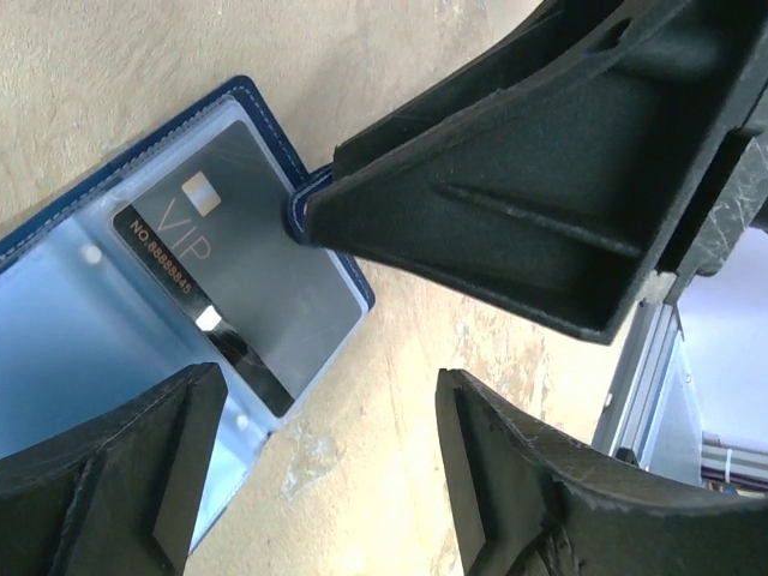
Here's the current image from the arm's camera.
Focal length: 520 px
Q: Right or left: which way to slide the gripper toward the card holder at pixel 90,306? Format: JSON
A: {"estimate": "left"}
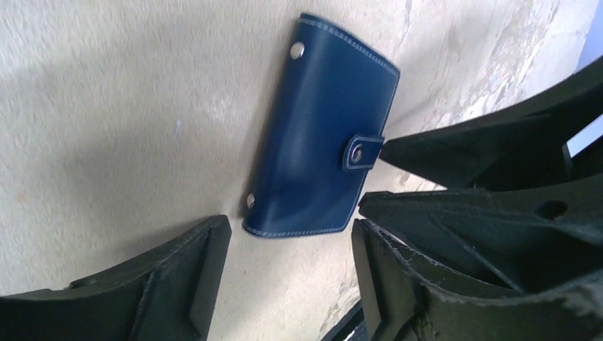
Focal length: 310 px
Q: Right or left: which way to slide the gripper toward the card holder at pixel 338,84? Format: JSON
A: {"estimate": "right"}
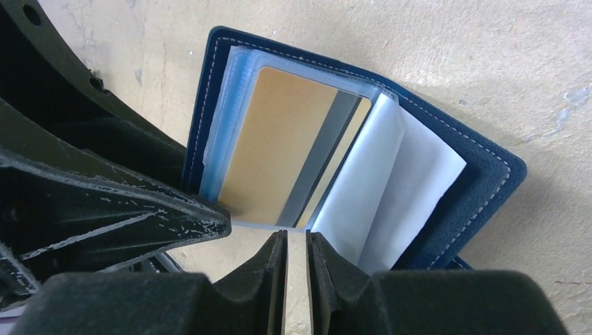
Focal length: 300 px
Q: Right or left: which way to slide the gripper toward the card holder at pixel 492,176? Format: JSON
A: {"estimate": "right"}
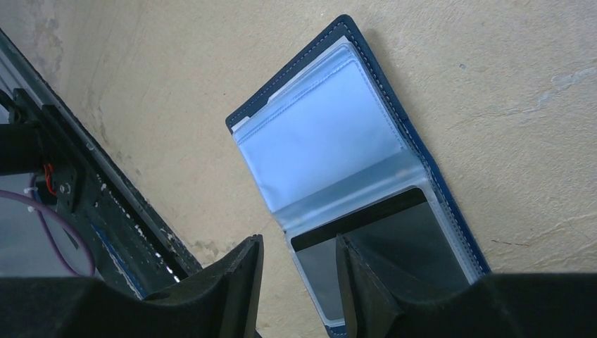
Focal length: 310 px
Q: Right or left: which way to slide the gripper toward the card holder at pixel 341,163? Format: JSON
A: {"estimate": "right"}
